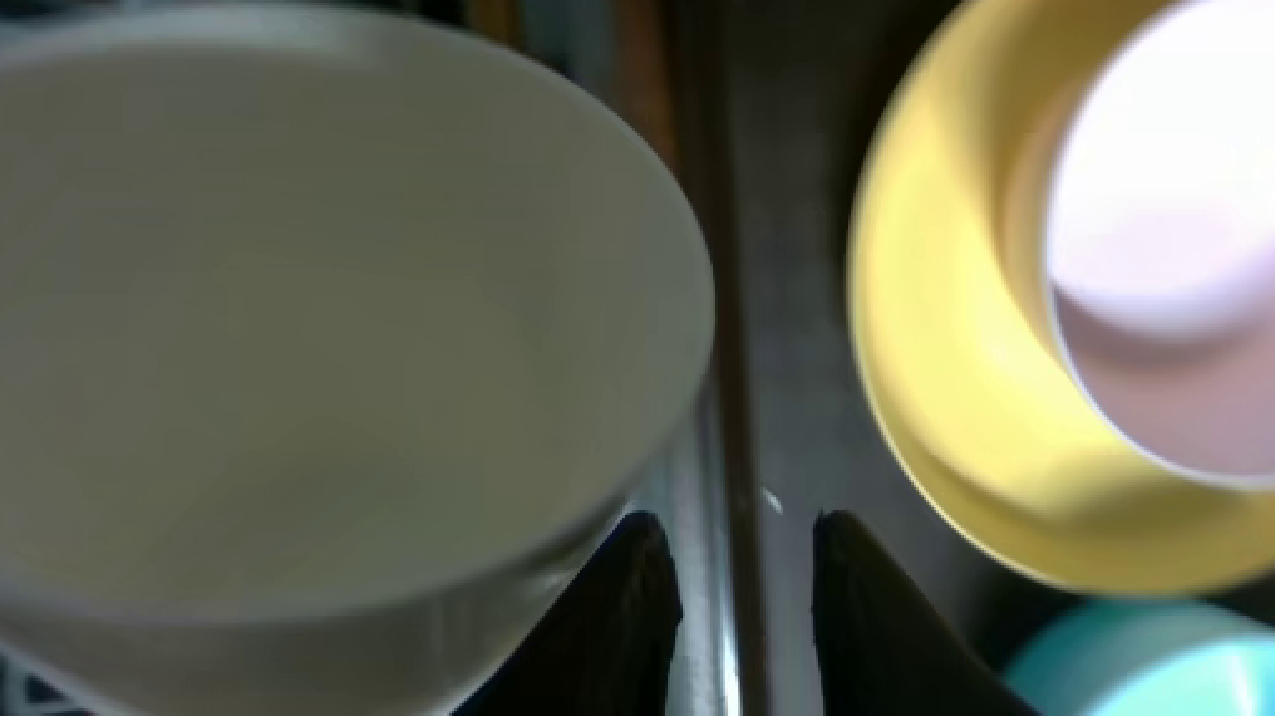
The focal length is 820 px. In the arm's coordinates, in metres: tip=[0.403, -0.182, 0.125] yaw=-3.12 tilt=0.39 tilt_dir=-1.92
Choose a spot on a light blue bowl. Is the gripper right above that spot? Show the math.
Light blue bowl: pixel (1130, 656)
Spot straight below the gripper: (656, 348)
Gap right in the image ≈ 0.122 m
Gap up in the image ≈ -0.079 m
Image right, in the arm's axes = (cos(yaw), sin(yaw)) = (cos(-3.12), sin(-3.12)) = (-1.000, -0.022)
Image up, in the arm's axes = (-sin(yaw), cos(yaw)) = (0.022, -1.000)
Move = gap right · image right + gap up · image up = 0.122 · (-1.000, -0.022) + (-0.079) · (0.022, -1.000) = (-0.124, 0.076) m
Goal = tip + move = (0.403, -0.182) + (-0.124, 0.076) = (0.279, -0.106) m
Length of the move = √((-0.124)² + 0.076²) = 0.145 m
Lined up (within 0.02 m)? 0.145 ≥ 0.02, so no
